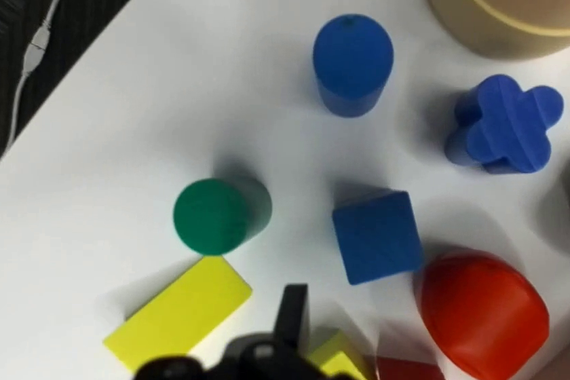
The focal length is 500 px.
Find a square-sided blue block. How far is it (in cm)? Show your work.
Pixel: (374, 222)
Edge pixels: (339, 246), (416, 228)
Size in the image = sqrt((416 - 339)**2 + (246 - 228)**2) = 79 px
Real size ~ 3.0 cm
Distance from the camera = focal length * real size / size in the image = 500 * 3.0 / 79 = 19.0 cm
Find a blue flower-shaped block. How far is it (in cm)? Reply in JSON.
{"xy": [504, 116], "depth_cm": 20.2}
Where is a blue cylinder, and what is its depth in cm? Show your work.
Pixel: (353, 51)
Edge pixels: (313, 65), (391, 65)
Size in the image = 391 - 313 = 78 px
Real size ~ 2.8 cm
Distance from the camera = focal length * real size / size in the image = 500 * 2.8 / 78 = 17.9 cm
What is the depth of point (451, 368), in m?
0.256
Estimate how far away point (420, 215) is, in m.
0.247
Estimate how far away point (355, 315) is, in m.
0.252
